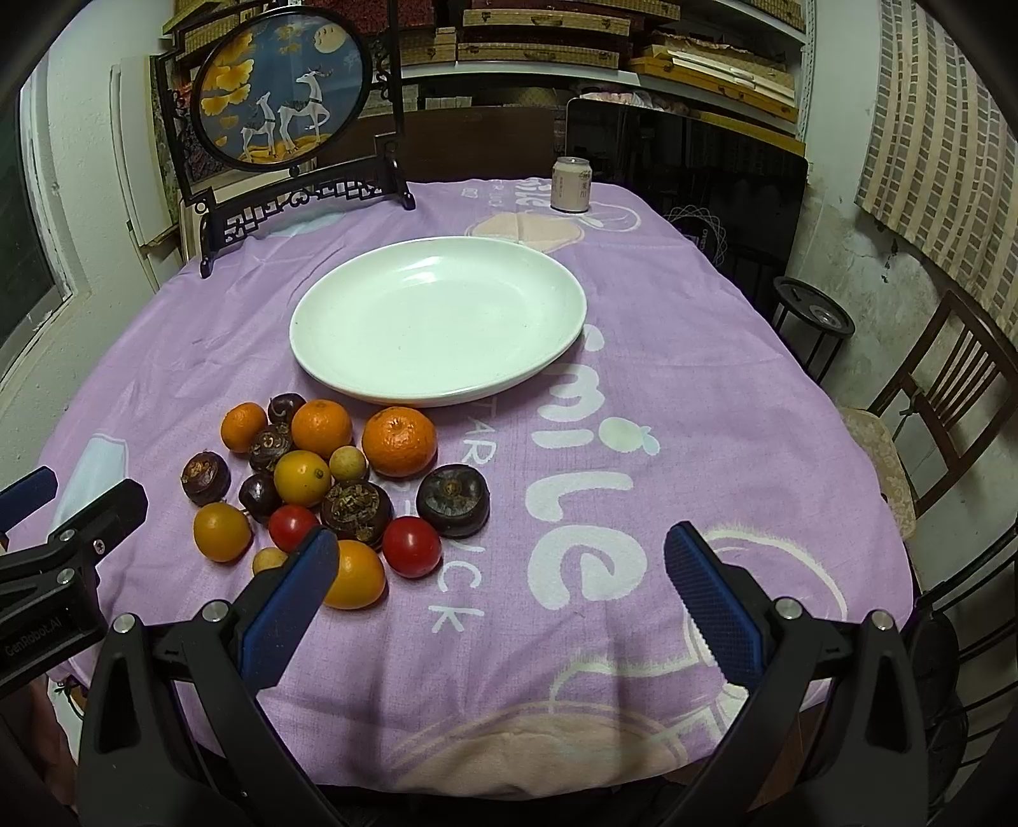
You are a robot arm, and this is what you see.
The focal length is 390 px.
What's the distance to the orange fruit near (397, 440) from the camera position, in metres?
Around 0.219 metres

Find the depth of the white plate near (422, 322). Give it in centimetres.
Around 33.6 centimetres

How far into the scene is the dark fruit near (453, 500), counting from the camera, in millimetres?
Around 203 millimetres

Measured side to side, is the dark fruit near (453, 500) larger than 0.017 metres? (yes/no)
Yes

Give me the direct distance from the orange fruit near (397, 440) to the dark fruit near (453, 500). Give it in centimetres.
Around 4.9 centimetres

